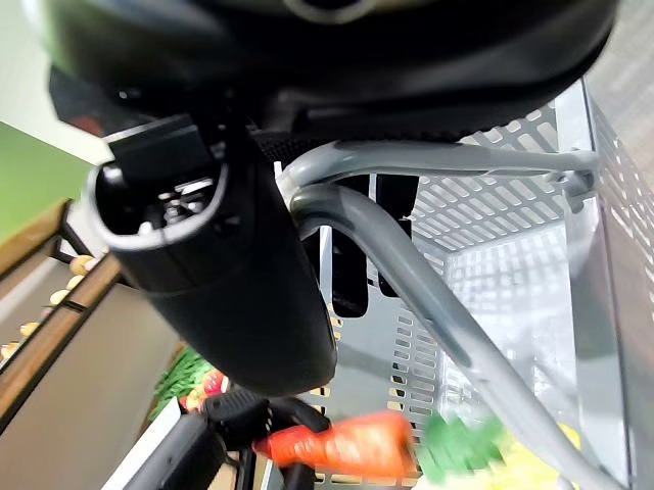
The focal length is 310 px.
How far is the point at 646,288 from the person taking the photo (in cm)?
17.6

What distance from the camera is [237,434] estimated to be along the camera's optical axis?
0.227m

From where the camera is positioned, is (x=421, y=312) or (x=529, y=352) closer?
(x=421, y=312)

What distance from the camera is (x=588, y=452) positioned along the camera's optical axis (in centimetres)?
13.2

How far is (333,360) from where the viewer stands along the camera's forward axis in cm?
8.6

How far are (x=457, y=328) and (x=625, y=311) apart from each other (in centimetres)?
12.7

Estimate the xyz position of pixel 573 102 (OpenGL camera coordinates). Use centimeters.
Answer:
(15.8, 9.7, -19.4)

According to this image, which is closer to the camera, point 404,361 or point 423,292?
point 423,292

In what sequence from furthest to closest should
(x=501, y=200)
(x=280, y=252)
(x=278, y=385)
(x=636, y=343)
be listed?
(x=501, y=200) → (x=636, y=343) → (x=278, y=385) → (x=280, y=252)

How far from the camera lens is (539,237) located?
0.330m

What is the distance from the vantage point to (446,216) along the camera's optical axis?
370 millimetres

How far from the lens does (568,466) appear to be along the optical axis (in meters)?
0.095

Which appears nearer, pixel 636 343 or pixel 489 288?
pixel 636 343

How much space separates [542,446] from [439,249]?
0.320 m

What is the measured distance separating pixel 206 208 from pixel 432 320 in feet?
0.197

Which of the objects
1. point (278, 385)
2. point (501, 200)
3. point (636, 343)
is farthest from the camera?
point (501, 200)

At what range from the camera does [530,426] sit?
87 mm

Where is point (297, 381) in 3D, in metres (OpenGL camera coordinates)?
(-0.007, -0.034, -0.081)

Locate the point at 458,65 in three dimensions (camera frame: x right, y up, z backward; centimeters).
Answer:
(2.0, 2.8, -4.5)

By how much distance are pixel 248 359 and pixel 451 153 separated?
0.076 metres

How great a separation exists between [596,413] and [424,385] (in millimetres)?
252

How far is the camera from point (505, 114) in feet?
0.183

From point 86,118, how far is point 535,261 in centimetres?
38.5
